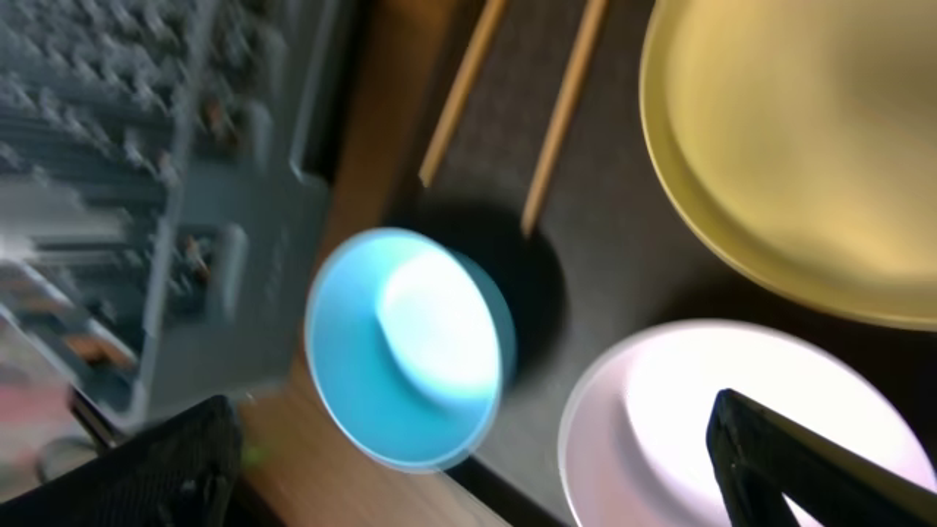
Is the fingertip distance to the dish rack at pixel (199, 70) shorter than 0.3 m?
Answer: Yes.
